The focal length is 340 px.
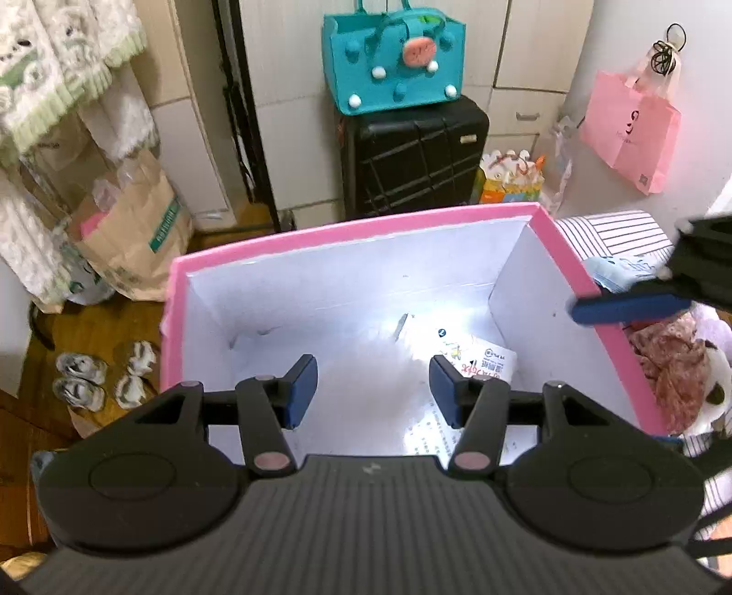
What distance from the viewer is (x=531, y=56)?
793 mm

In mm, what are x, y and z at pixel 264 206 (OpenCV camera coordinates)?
(-396, -286, 1224)

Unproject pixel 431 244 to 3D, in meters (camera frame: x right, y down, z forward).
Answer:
(0.035, -0.021, 0.188)

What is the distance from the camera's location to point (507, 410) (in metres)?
0.083

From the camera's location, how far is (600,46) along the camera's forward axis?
0.707 m

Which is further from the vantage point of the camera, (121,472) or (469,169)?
(469,169)

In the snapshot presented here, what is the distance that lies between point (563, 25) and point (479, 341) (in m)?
1.098

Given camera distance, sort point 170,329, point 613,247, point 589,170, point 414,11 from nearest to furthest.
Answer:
point 170,329, point 613,247, point 414,11, point 589,170

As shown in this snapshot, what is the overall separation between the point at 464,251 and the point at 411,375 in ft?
0.290

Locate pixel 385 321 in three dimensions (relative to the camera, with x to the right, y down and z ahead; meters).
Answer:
(0.011, 0.027, 0.237)

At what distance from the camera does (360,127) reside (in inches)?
26.74

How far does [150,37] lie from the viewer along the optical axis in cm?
56.3

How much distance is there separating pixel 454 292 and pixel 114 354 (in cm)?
111.5

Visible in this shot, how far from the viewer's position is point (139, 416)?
0.227ft

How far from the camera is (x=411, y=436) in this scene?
0.206 metres

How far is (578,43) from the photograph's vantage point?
755 mm

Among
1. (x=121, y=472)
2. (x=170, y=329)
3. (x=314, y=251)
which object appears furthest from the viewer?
(x=314, y=251)

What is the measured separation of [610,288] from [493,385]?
8.96 inches

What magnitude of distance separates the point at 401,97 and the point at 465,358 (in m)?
0.642

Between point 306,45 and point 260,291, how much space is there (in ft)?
2.424

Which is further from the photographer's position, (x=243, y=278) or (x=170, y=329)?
(x=243, y=278)

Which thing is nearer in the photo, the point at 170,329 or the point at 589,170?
the point at 170,329

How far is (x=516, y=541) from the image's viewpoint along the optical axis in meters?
0.035
